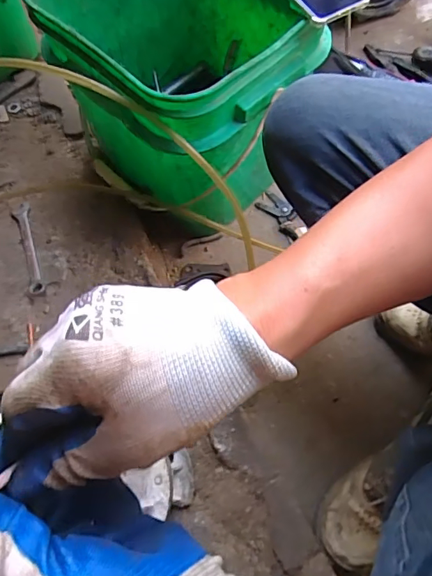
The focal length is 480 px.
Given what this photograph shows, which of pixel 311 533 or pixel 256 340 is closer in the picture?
pixel 256 340

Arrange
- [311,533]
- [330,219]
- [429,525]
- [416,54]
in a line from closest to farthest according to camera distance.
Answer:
[330,219] < [429,525] < [311,533] < [416,54]

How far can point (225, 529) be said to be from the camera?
592mm

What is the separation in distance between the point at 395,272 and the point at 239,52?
63.8 cm

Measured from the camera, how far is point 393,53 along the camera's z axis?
2.979ft

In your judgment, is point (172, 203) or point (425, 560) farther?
point (172, 203)

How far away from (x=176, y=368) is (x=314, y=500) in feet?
1.676

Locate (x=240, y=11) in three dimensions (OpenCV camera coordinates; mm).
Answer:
(39, -432, 707)

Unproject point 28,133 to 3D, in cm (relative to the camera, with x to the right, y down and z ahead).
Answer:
(-32.7, -27.5, 84.1)

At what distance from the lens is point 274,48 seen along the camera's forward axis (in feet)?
1.658

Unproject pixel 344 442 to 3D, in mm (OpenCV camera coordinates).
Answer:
(173, 204, 647)

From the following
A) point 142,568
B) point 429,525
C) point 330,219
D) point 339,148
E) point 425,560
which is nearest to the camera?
point 142,568

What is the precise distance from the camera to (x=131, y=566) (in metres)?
0.210

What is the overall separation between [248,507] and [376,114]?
18.33 inches

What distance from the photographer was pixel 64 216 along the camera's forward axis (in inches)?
30.43

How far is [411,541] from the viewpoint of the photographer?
1.188ft

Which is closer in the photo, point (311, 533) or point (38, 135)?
point (311, 533)

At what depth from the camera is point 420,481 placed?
458 mm

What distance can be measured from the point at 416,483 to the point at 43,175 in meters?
0.685

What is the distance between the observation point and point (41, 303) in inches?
28.49

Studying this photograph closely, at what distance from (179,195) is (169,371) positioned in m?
0.498

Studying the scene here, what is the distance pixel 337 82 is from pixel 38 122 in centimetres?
60.4

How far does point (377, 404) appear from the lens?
2.197 feet
